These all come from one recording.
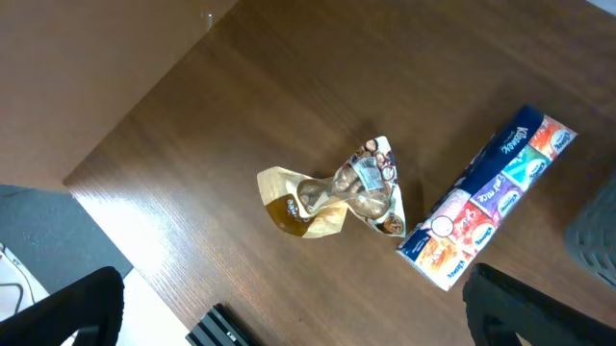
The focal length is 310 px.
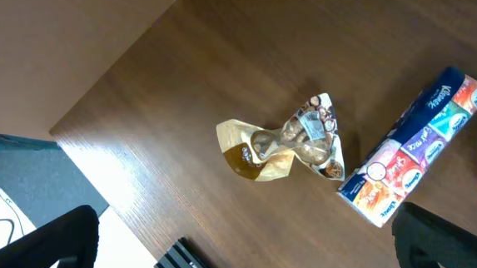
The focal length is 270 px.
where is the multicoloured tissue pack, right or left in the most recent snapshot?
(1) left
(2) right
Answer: (2)
